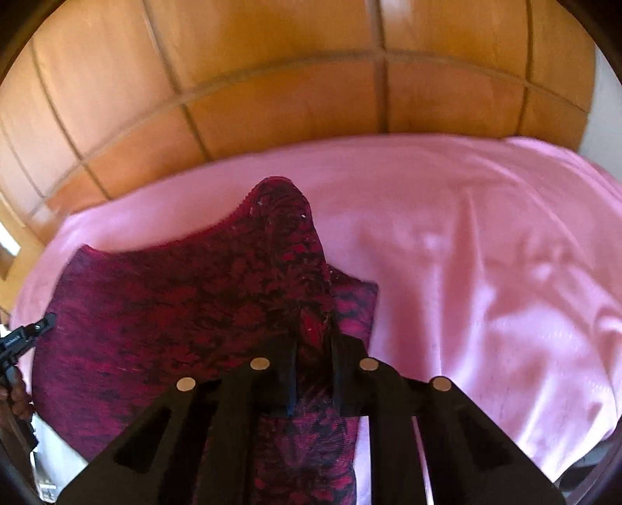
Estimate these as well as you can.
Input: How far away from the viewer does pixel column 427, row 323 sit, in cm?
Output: 18.0 cm.
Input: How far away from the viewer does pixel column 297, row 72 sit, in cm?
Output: 33.3 cm.
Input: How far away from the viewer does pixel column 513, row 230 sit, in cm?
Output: 22.4 cm.
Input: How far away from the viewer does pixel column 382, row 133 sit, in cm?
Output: 44.8 cm.
